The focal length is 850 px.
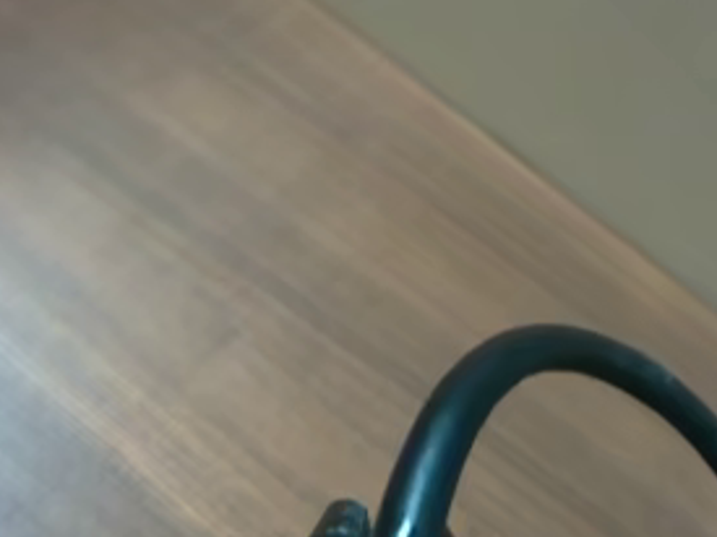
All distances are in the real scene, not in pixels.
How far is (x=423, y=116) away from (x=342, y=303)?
0.644 feet

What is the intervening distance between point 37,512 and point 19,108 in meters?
0.24

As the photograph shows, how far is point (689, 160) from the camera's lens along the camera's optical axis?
1.903ft

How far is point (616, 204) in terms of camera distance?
24.87 inches

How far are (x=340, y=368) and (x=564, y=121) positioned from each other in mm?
266

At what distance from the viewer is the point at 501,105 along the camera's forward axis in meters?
0.64

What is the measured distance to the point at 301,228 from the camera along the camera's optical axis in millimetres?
528

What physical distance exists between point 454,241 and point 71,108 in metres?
0.26

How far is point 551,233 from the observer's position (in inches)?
24.25

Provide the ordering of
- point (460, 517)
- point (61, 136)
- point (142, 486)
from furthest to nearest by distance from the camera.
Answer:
point (61, 136), point (460, 517), point (142, 486)

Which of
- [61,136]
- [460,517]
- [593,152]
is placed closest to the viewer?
[460,517]

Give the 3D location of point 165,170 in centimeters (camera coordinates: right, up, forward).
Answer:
(-11.6, 5.9, 51.4)

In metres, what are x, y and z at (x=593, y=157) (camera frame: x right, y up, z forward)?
(0.174, 0.082, 0.618)

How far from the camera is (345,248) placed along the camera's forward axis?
53.2 centimetres

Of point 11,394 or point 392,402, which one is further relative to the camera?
point 392,402

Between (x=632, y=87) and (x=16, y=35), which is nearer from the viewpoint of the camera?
(x=16, y=35)

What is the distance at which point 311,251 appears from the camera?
52.3 centimetres

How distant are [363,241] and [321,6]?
0.747 ft

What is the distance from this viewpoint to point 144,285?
46.4 cm

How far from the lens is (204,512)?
40.7 centimetres

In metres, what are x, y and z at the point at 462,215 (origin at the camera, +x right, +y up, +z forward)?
(0.074, 0.038, 0.591)

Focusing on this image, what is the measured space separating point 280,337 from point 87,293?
0.11 metres

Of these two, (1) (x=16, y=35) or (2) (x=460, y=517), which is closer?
(2) (x=460, y=517)
